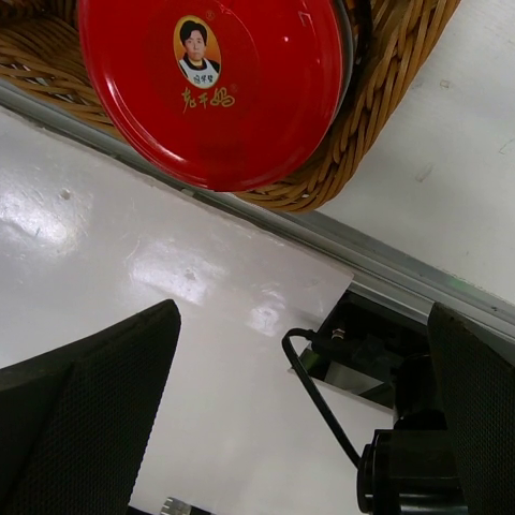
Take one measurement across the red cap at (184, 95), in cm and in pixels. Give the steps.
Physical span ≈ 6.2 cm
Edges: (99, 95), (340, 95)
Span in the image = 340 − 99 = 241 px
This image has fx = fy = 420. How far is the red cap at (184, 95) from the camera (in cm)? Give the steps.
Depth = focal length × physical span / span in the image = 420 × 6.2 / 241 = 10.8 cm
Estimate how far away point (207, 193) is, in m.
0.29
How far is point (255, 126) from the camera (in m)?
0.10
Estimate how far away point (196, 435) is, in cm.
49.2
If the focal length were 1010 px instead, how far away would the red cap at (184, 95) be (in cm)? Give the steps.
Depth = focal length × physical span / span in the image = 1010 × 6.2 / 241 = 26.0 cm
